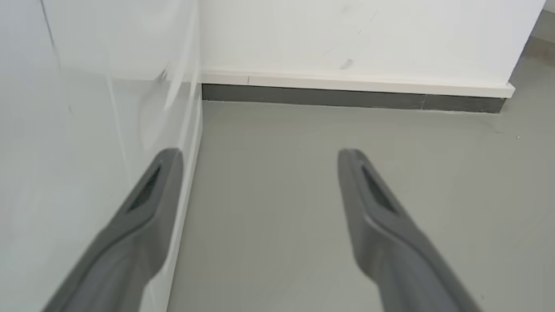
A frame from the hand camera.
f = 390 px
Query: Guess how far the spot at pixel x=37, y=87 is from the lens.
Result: 18.2 cm
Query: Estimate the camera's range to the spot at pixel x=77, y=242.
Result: 26.5 cm
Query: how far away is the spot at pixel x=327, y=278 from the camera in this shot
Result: 58.4 cm
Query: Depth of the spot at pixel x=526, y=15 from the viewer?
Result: 80.9 cm
